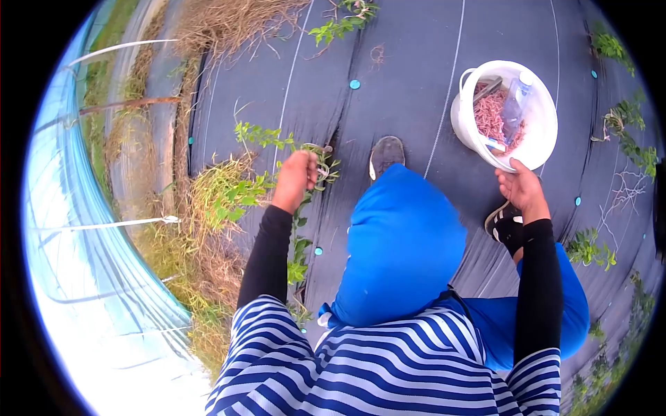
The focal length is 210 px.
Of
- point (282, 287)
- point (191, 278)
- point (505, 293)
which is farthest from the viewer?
point (191, 278)

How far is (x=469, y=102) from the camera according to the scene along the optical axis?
0.329 m

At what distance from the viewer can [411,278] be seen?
22.2 cm

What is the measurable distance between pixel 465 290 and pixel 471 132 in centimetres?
58.1

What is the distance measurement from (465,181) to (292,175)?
1.695ft

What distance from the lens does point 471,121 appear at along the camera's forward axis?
344 millimetres

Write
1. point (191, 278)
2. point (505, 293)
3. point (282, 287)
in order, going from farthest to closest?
point (191, 278) → point (505, 293) → point (282, 287)

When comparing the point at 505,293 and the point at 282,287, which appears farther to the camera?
the point at 505,293

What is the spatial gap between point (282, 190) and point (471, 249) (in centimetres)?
63.3

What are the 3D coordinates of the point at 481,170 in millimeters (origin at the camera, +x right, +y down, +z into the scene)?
(419, -130, 558)

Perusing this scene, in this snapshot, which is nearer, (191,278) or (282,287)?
(282,287)

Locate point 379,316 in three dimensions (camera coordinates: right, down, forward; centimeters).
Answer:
(4.9, 15.9, 29.3)

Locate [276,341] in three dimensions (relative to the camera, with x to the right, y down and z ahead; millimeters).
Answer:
(-86, 157, 214)

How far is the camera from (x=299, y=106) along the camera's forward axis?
602 millimetres

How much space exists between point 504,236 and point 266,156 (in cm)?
79.8

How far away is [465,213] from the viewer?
622 mm

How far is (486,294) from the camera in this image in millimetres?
627

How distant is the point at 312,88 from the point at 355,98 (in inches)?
5.48

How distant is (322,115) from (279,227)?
1.326ft

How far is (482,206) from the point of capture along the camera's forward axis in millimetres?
590

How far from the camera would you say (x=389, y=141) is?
0.574m

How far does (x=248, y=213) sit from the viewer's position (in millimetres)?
793
